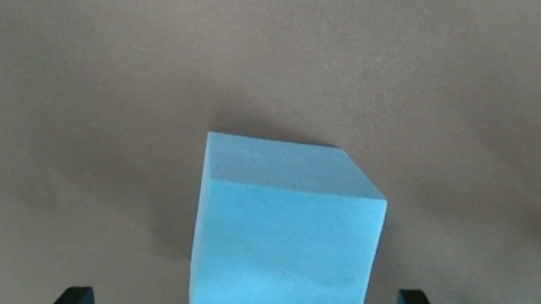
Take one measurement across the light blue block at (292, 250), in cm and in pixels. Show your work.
Physical size: about 5.6 cm
Opposite edges: (195, 238), (372, 260)
Size in pixels = sqrt((372 - 195)^2 + (260 - 238)^2) = 178 px
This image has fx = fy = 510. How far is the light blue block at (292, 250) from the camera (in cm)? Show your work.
Distance = focal length * physical size / size in pixels = 510 * 5.6 / 178 = 16.0 cm
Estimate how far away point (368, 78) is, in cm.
21.7
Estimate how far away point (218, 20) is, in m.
0.203
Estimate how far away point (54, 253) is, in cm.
21.7
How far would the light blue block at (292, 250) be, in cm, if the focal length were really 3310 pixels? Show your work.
Distance = focal length * physical size / size in pixels = 3310 * 5.6 / 178 = 104.1 cm
